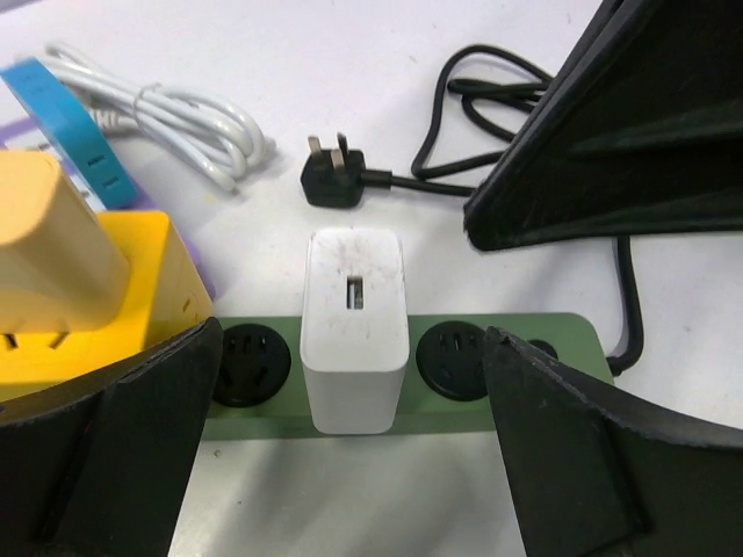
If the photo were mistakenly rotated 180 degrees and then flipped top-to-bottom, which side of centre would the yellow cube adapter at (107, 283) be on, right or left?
right

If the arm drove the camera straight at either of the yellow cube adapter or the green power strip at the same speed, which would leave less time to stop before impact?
the yellow cube adapter

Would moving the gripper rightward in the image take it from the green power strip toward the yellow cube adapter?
no

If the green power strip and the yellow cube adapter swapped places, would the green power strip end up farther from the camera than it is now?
no

